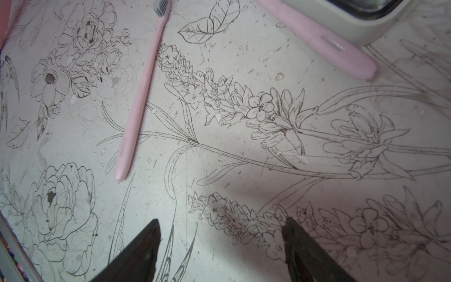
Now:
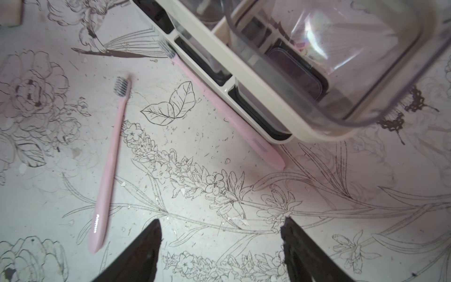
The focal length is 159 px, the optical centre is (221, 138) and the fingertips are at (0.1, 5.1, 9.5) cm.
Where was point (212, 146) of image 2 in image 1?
[258, 60]
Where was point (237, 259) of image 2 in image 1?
[289, 212]
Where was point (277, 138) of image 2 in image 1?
[371, 16]
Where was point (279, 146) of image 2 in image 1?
[363, 47]
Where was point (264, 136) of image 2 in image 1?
[345, 21]
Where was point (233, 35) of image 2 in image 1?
out of view
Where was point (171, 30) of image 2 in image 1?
out of view
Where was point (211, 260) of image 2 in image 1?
[250, 209]
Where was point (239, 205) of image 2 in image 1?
[295, 135]
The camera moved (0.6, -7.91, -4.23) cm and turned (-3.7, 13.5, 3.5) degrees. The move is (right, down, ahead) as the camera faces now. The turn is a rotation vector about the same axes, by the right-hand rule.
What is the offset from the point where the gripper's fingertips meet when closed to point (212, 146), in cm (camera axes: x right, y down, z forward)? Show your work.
Same point in image 1: (258, 60)
Lens distortion: small
Without the rotation = (258, 60) rotated by (3.7, -13.5, -3.5) degrees = (215, 48)
Shift in y = 48 - 146 = -98 px
Pixels from centre = 48 - 138 = -90 px
Depth = (focal length * move down - pixels from centre * move ahead) / shift = (159 * (-7.91) - (-90) * (-4.23)) / (-98) = (-1257.69 - 380.7) / (-98) = -1638.39 / (-98) = 16.7 cm
Right of the camera = (x - centre x) * depth / focal length = (212 - 221) * 16.7 / 159 = -0.9 cm
Down from the camera = (y - centre y) * depth / focal length = (146 - 138) * 16.7 / 159 = 0.8 cm
Offset = (right, down, depth) - fingertips = (-0.9, 0.8, 16.7) - (0.1, 5.1, 9.5) = (-1.0, -4.3, 7.2) cm
Between the fingers? no
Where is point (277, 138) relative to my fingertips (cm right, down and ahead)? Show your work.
Same point in image 1: (371, 16)
Lens distortion: small
Without the rotation = (371, 16) rotated by (3.7, -13.5, -3.5) degrees = (311, 14)
Shift in y = 14 - 138 = -124 px
Pixels from centre = 14 - 138 = -124 px
Depth = (focal length * move down - pixels from centre * move ahead) / shift = (159 * (-7.91) - (-124) * (-4.23)) / (-124) = (-1257.69 - 524.52) / (-124) = -1782.21 / (-124) = 14.4 cm
Right of the camera = (x - centre x) * depth / focal length = (277 - 221) * 14.4 / 159 = 5.1 cm
Down from the camera = (y - centre y) * depth / focal length = (138 - 138) * 14.4 / 159 = 0.0 cm
Offset = (right, down, depth) - fingertips = (5.1, 0.0, 14.4) - (0.1, 5.1, 9.5) = (5.0, -5.1, 4.9) cm
Between the fingers? no
